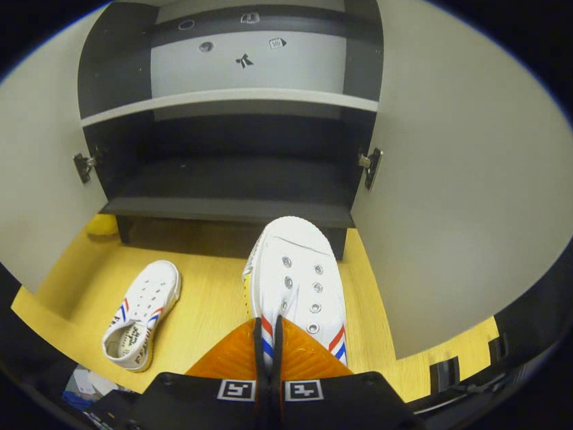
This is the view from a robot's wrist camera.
- What's the distance to the wooden floor seen at (200, 307) from the camera position? Answer in cm. Use a full sentence.
- The range from the camera to the wooden floor seen at (200, 307) is 29.2cm.
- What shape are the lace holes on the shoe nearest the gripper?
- The lace holes are round.
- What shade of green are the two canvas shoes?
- They're white, not green.
- Camera distance of pixel (223, 352)? Answer in cm. Use a full sentence.
- The scene depth at pixel (223, 352) is 8.8cm.
- What is the distance between the wooden floor seen at (200, 307) and pixel (347, 134), measured point to point? Answer in cm. Use a full sentence.
- The real-world distance between the wooden floor seen at (200, 307) and pixel (347, 134) is approximately 43.6cm.
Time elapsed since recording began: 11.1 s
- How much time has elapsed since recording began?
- 11.1 seconds have elapsed since recording began.
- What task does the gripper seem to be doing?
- Putting shoes away in a cabinet.
